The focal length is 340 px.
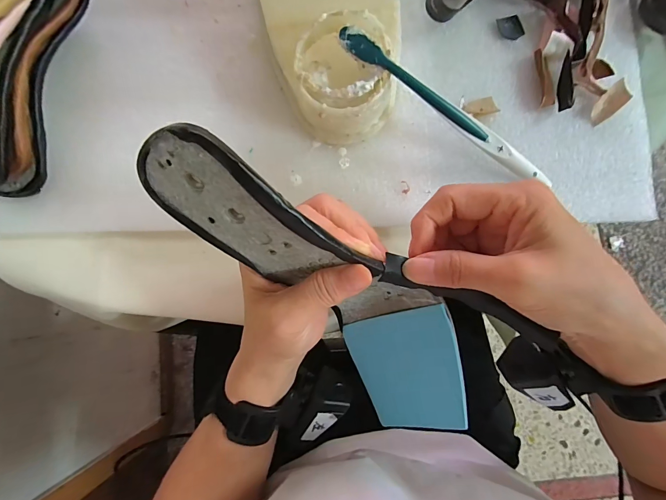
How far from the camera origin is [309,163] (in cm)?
27.1

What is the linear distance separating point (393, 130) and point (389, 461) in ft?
0.829

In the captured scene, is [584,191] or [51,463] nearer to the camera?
[584,191]

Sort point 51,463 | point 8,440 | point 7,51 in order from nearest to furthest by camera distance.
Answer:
1. point 7,51
2. point 8,440
3. point 51,463

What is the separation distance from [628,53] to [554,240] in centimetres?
23.3

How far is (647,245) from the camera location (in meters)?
0.944

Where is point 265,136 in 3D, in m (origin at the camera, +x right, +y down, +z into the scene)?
(-0.055, -0.093, 0.274)

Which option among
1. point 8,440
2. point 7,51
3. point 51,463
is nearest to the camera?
point 7,51

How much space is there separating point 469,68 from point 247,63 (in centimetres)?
18.4

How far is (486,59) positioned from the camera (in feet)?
0.903

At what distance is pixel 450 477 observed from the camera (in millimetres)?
226

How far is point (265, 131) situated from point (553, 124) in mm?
231

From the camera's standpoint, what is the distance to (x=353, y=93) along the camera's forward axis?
230 millimetres

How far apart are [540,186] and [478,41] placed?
0.179 metres

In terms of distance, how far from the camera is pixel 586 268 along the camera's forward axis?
0.510ft

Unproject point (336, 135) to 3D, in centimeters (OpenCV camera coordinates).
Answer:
(0.3, -8.9, 26.1)

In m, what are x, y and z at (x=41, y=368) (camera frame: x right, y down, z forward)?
(-0.489, 0.198, 0.564)

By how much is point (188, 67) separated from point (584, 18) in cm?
32.3

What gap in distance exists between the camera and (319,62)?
249 mm

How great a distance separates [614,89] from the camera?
0.261 m

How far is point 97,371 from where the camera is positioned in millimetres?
679

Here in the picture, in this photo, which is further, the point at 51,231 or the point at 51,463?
the point at 51,463

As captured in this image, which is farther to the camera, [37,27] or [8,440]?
[8,440]
